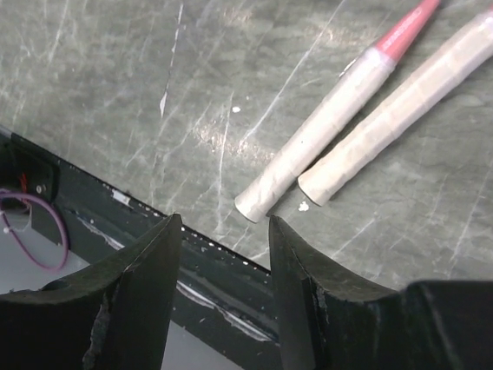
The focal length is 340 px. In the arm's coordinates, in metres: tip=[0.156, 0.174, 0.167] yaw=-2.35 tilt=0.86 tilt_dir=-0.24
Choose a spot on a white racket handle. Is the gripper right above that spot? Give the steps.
White racket handle: at (483, 36)
Where the gripper would land: (318, 179)
Gap right in the image ≈ 0.095 m
Gap up in the image ≈ 0.093 m
Image right, in the arm's axes = (cos(yaw), sin(yaw)) = (cos(-2.35), sin(-2.35)) = (-0.703, -0.711)
Image up, in the arm's axes = (-sin(yaw), cos(yaw)) = (0.711, -0.703)
Move = gap right · image right + gap up · image up = 0.095 · (-0.703, -0.711) + 0.093 · (0.711, -0.703) = (-0.001, -0.133) m
Target = tip + move = (0.156, 0.174) + (-0.001, -0.133) = (0.155, 0.041) m
Distance to move = √((-0.001)² + (-0.133)²) = 0.133 m
Lined up (within 0.02 m)? 0.133 ≥ 0.02, so no
